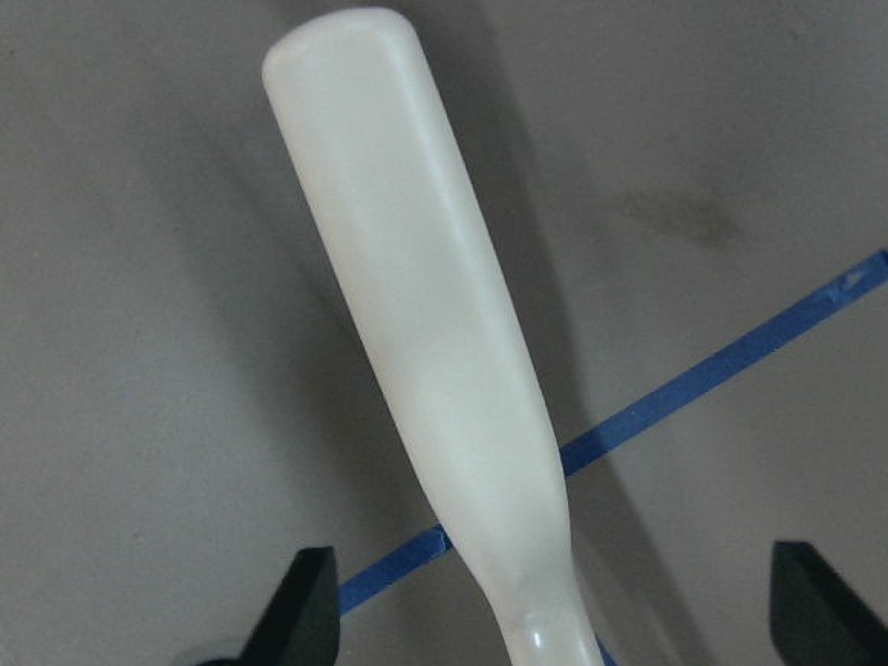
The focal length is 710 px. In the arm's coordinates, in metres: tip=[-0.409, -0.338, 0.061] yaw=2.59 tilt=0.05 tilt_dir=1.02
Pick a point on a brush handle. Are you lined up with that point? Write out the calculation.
Brush handle: at (429, 354)
Where the gripper would land: (543, 519)
Error right in the image ≈ -0.027 m
Error up in the image ≈ 0.044 m
Image right, in the arm's axes = (cos(yaw), sin(yaw)) = (cos(2.59), sin(2.59)) = (-0.852, 0.524)
Image up, in the arm's axes = (-sin(yaw), cos(yaw)) = (-0.524, -0.852)
Move = error right * image right + error up * image up = -0.027 * (-0.852, 0.524) + 0.044 * (-0.524, -0.852) = (0.000, -0.052) m
Goal = tip + move = (-0.409, -0.338) + (0.000, -0.052) = (-0.409, -0.390) m
Distance to move = sqrt(0.000^2 + (-0.052)^2) = 0.052 m
Lined up (within 0.02 m)? 0.052 >= 0.02, so no
